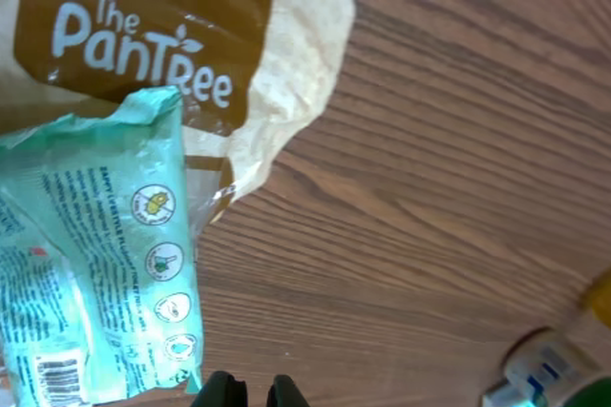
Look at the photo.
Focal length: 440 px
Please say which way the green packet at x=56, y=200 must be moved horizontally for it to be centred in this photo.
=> right
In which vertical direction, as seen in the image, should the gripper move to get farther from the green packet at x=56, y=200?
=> down
